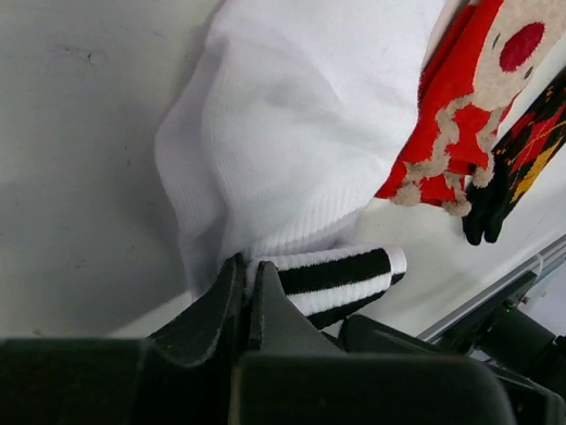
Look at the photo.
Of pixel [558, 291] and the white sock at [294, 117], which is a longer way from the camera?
Pixel [558, 291]
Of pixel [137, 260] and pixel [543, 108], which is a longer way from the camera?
Pixel [543, 108]
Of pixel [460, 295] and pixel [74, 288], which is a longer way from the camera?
Pixel [460, 295]
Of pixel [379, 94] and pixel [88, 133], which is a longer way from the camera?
Pixel [379, 94]
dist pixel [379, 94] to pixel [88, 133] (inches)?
Around 4 in
